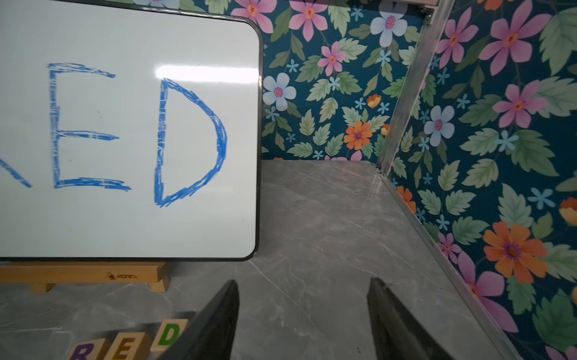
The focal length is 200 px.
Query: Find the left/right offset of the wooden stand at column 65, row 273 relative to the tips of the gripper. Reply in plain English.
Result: 29.4 cm left.
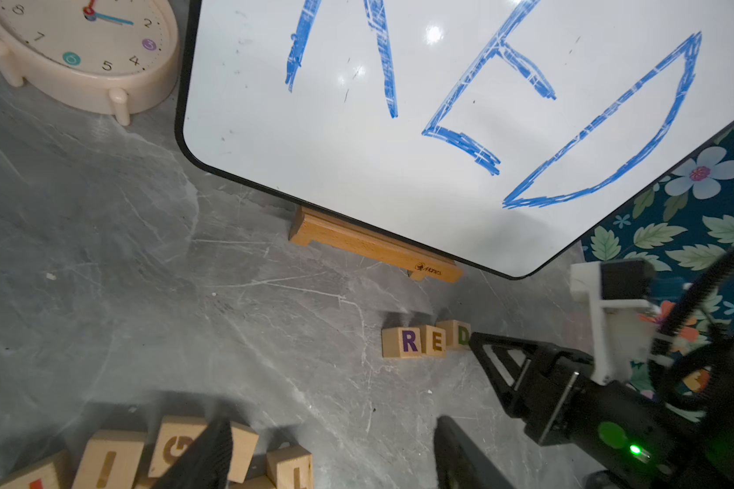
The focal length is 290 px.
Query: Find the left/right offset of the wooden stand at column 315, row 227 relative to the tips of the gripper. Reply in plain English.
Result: 2.0 cm left.
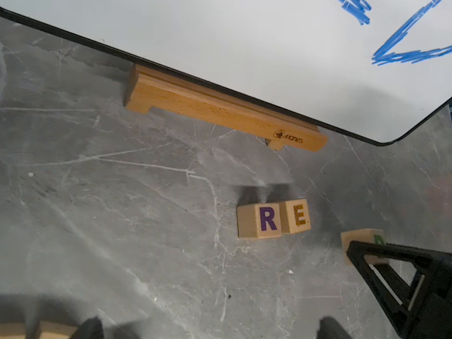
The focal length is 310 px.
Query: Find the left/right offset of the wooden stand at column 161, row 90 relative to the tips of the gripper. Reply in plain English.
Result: 3.9 cm left.
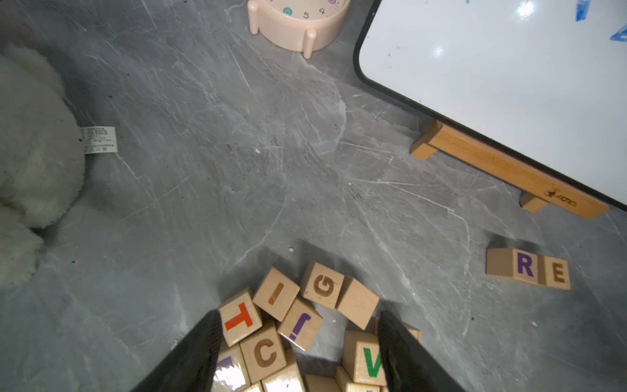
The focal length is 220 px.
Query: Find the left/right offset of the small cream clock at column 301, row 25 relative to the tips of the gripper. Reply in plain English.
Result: 0.2 cm left.
